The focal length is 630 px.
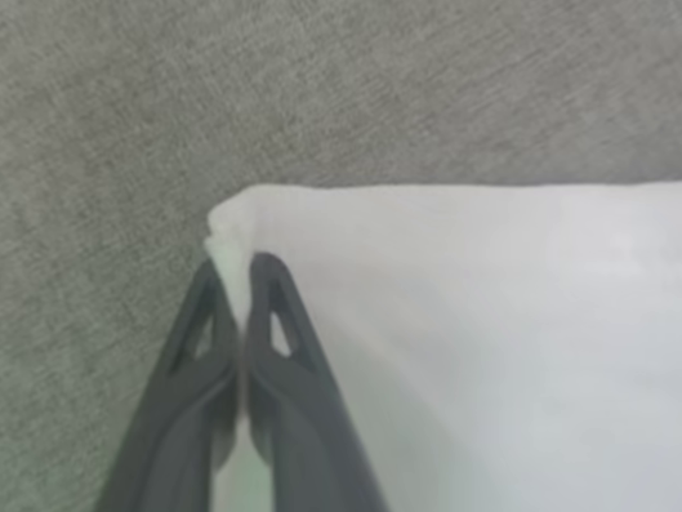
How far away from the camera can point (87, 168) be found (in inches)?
4.36

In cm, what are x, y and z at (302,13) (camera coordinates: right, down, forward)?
(-0.7, -4.7, 12.0)

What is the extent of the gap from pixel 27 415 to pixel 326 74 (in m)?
0.083

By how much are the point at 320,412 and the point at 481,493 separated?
59 millimetres

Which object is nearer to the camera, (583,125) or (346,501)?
(346,501)

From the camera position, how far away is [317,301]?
116mm

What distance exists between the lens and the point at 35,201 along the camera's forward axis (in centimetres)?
10.9

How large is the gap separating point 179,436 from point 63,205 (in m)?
0.059

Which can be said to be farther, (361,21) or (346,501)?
(361,21)

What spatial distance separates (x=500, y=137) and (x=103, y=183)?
0.077 m

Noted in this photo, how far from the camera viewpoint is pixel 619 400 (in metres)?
0.125

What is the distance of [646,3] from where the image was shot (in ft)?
0.443

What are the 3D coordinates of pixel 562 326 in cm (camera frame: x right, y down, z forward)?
(4.1, 1.3, 12.4)

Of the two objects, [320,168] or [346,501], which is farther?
[320,168]

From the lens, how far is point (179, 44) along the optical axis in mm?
115

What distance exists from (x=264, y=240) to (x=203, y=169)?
18 millimetres

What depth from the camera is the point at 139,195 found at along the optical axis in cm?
11.2

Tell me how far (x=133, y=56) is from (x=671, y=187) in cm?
10.9

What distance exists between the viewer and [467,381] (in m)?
0.121

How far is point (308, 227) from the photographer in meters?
0.117

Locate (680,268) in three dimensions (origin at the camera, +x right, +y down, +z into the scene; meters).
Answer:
(0.065, 0.002, 0.129)
